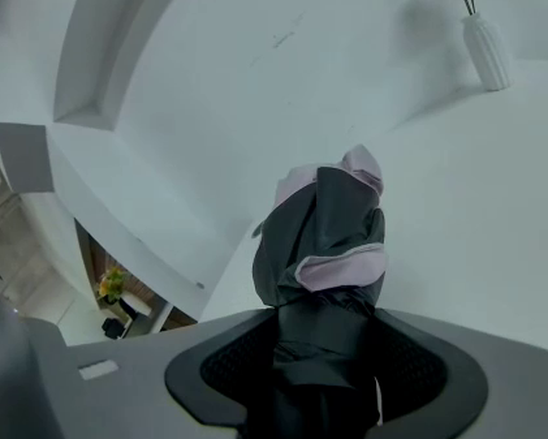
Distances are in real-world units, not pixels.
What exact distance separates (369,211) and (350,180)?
2.3 centimetres

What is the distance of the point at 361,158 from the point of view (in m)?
0.120

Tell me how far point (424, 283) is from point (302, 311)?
0.313 feet

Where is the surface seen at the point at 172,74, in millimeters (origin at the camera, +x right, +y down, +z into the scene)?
(-268, -347, 413)

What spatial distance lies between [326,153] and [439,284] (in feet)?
1.236

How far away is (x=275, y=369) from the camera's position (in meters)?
0.090

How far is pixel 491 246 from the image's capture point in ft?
0.271

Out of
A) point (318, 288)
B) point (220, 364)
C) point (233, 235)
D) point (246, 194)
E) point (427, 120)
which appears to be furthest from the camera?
point (233, 235)

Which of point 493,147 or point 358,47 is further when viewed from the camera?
point 358,47

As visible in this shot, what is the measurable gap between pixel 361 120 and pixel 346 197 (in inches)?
13.12

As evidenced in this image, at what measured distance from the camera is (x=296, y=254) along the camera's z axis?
0.107m

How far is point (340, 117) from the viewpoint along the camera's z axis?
0.362 metres

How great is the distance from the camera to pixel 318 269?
9.9 cm

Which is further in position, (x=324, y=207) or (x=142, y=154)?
(x=142, y=154)

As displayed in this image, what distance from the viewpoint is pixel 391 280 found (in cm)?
13.8

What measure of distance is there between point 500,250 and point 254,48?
1.605 ft

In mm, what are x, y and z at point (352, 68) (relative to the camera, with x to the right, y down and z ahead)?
(133, -289, 295)

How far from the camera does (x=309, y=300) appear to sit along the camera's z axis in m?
0.099

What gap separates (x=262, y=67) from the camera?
1.146 feet

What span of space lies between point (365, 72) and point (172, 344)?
0.446 meters

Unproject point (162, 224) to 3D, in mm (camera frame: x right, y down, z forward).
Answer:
(-358, 17, 613)

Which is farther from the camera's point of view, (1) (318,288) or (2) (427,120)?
(2) (427,120)

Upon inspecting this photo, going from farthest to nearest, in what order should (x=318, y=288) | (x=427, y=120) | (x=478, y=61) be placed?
(x=427, y=120) > (x=478, y=61) > (x=318, y=288)
